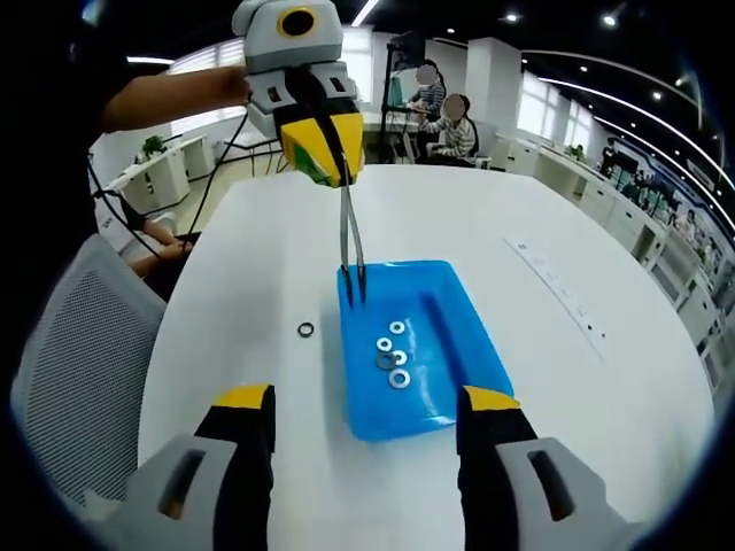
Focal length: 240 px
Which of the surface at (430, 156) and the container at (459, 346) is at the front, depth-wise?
Should be the container at (459, 346).

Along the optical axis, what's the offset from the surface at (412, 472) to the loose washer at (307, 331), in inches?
4.0 inches, approximately.

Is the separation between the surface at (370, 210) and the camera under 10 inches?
no

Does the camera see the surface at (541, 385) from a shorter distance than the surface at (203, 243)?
yes

